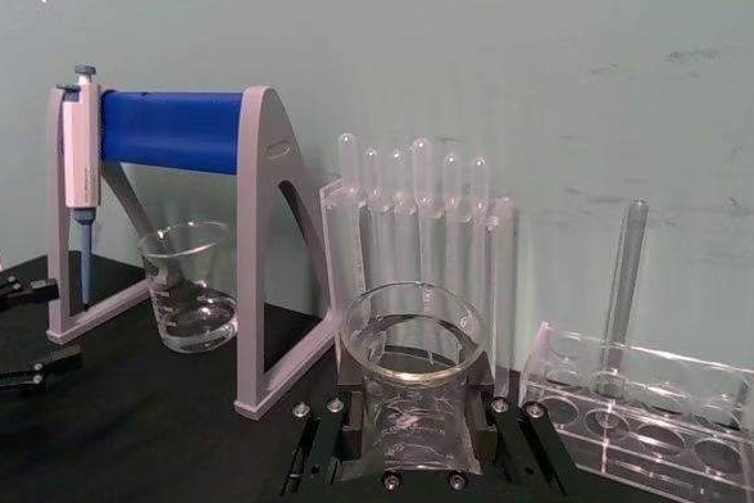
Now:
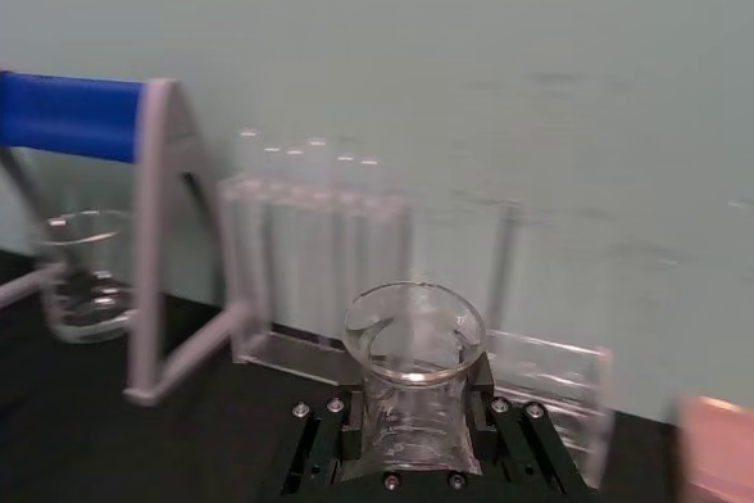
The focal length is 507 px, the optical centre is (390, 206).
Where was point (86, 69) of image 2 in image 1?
[184, 84]
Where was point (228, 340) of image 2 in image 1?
[328, 352]
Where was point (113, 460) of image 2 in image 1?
[223, 475]
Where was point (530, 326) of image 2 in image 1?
[663, 340]
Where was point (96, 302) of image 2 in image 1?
[198, 312]
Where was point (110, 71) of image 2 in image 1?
[206, 84]
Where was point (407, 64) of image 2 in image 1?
[513, 53]
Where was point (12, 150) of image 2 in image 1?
[120, 166]
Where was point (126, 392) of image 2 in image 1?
[233, 404]
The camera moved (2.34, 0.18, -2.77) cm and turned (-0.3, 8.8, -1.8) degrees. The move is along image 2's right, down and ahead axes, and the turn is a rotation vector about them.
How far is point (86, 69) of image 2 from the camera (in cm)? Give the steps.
Match in image 1: (184, 84)
Lens distortion: small
Corrected for the turn = (184, 84) rotated by (0.3, -8.8, 1.8) degrees = (91, 63)
Shift in y = 63 − 69 = -6 px, too small to triangulate
Estimated depth ≈ 55.0 cm
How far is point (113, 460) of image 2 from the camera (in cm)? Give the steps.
Match in image 1: (223, 475)
Lens distortion: small
Corrected for the turn = (223, 475) rotated by (0.3, -8.8, 1.8) degrees = (123, 483)
Shift in y = 483 − 460 = 23 px
Pixels from centre = 483 − 206 = 277 px
Depth = (focal length × move down − pixels from centre × move ahead) / shift = (507 × 0.18 − 277 × (-2.77)) / 23 = (91.26 − (-767.29)) / 23 = 858.55 / 23 = 37.3 cm
